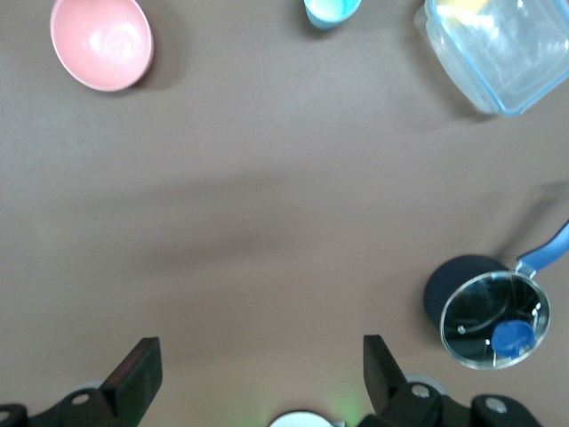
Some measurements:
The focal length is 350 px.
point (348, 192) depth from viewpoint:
569 mm
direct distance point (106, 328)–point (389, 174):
584 mm
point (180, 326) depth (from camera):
637 mm
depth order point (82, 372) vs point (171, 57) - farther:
Point (82, 372)
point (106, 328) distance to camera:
641 mm
